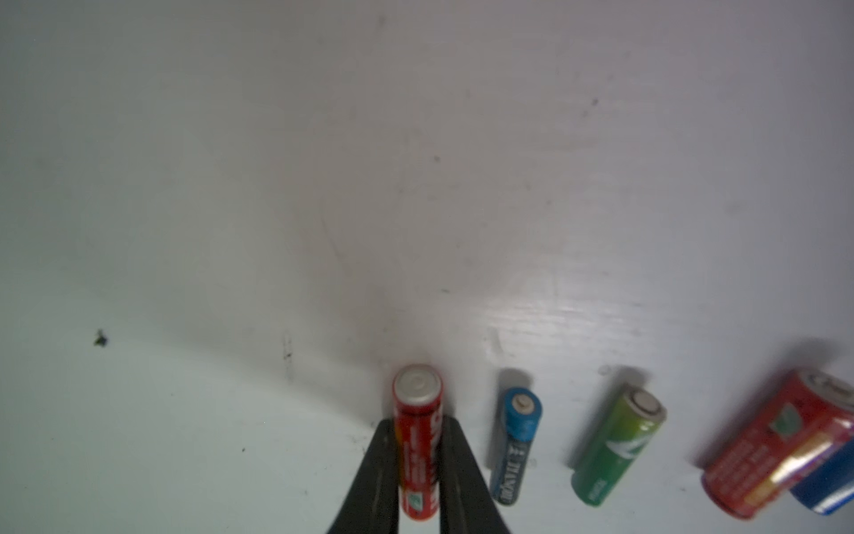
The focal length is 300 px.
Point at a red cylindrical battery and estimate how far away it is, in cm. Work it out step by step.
Position in the image: (418, 444)
Edges: (397, 442), (438, 442)
Apparent size = 438 - 397 = 41 px
True size ≈ 1.1 cm
Distance = focal length * true size / apparent size = 300 * 1.1 / 41 = 8.0 cm
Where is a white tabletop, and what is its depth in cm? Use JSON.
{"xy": [277, 184], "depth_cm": 6.2}
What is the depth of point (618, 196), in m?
0.06
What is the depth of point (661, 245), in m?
0.06
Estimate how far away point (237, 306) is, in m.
0.08
